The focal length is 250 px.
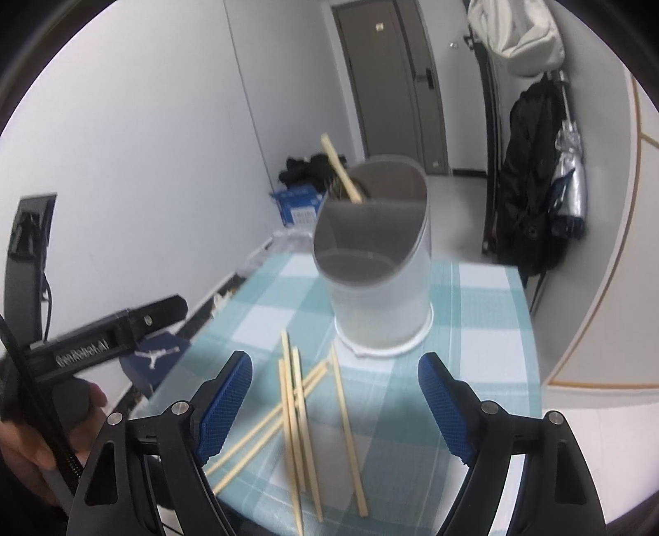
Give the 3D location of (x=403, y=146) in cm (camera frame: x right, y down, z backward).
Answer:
(65.1, -136.9, -218.2)

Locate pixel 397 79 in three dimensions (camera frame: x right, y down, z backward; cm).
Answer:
(55.9, -191.2, -173.6)

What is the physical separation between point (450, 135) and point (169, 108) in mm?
2232

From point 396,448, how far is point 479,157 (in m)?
2.534

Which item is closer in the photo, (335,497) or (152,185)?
(335,497)

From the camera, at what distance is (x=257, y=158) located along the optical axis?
120.6 centimetres

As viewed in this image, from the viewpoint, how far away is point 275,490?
0.164 meters

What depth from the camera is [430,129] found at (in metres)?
1.944

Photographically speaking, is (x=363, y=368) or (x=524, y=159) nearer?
(x=363, y=368)

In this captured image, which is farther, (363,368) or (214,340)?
(214,340)

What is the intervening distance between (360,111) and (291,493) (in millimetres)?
2733

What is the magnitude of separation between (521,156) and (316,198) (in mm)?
1108

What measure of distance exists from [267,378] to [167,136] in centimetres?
103.6

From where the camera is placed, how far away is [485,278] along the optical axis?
32.1 cm

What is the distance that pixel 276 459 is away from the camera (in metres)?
0.189

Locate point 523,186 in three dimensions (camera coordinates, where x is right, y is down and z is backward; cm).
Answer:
(36.9, -19.6, -37.5)

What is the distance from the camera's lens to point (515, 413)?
0.551 ft

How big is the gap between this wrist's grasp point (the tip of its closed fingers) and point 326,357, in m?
0.154

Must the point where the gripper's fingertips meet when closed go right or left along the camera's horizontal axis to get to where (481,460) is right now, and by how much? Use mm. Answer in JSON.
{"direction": "right", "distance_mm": 39}

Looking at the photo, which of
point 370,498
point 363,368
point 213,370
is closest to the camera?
point 370,498

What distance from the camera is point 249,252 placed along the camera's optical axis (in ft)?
4.166

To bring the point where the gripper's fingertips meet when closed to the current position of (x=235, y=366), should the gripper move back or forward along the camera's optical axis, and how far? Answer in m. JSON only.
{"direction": "back", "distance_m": 0.032}

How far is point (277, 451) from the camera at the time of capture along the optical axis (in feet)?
0.643

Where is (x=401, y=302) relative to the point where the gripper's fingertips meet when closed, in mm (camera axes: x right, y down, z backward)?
(54, -23, -83)

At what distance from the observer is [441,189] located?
1.839m

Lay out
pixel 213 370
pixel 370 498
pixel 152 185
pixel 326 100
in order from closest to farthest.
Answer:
pixel 370 498 < pixel 213 370 < pixel 152 185 < pixel 326 100

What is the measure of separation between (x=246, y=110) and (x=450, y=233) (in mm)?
1293
